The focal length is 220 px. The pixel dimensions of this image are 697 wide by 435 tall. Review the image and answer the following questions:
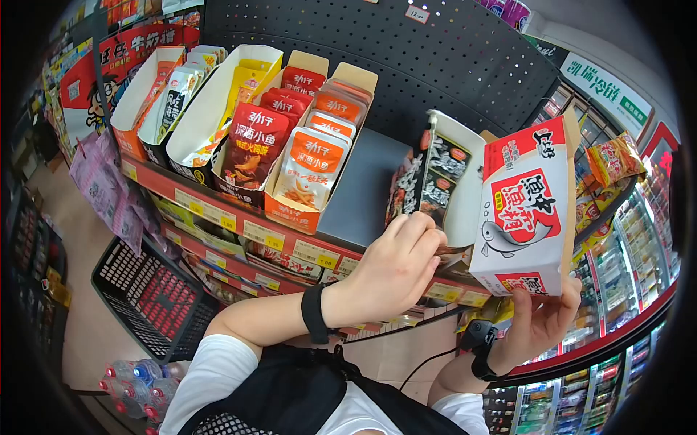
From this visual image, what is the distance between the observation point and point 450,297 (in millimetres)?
312

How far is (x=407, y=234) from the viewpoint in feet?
0.663

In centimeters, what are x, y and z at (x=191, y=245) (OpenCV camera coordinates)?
(-39.4, 10.7, 45.9)

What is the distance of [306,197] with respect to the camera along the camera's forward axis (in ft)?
0.918

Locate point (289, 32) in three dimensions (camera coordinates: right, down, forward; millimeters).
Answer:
(-109, -322, 322)

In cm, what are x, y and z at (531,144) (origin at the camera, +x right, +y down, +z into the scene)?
(20.7, -6.6, 18.0)

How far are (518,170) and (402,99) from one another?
0.919ft

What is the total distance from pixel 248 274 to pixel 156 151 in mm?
345

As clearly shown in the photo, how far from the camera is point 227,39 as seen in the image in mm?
336

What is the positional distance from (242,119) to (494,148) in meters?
0.309

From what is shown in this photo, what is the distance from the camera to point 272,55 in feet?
0.915

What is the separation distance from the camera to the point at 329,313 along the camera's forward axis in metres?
0.204

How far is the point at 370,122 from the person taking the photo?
455 mm

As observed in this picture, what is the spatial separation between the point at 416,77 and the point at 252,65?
29.2cm

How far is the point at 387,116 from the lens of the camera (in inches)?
17.04

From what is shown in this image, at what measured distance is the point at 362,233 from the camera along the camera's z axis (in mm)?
305

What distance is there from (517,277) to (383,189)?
0.823 ft

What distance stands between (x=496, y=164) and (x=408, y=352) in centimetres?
149.6
